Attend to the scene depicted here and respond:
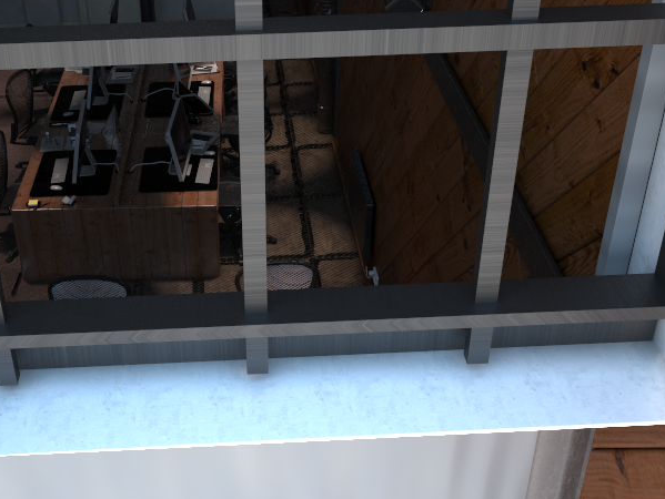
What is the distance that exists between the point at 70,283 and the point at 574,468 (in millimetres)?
4217

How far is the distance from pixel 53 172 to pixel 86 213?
71 centimetres

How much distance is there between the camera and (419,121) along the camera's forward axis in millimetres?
6323

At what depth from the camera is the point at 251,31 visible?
7.20ft

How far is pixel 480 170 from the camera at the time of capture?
4701 millimetres

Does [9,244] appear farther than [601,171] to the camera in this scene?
Yes

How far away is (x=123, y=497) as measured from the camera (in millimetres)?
3449

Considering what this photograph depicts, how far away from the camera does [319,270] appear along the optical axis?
28.9 feet

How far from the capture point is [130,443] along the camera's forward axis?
255cm

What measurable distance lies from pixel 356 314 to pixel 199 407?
0.50 meters

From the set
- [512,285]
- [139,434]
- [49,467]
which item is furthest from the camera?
[49,467]

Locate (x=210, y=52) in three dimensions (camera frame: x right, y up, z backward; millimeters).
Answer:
(-273, 441, -2189)

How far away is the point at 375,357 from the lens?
9.44 feet

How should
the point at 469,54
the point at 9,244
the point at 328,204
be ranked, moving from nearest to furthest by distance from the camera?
the point at 469,54
the point at 9,244
the point at 328,204

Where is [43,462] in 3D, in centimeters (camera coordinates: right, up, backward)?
(-99, -74, -332)

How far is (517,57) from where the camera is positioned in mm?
2315

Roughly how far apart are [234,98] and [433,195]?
6.27 m

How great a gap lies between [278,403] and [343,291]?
0.36 metres

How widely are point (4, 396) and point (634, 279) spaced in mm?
1783

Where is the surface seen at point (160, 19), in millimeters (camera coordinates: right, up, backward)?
(-2388, 3198, -13541)

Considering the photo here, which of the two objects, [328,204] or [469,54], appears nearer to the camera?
[469,54]

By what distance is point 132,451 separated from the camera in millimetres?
3333

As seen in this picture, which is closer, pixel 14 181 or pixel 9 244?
pixel 9 244
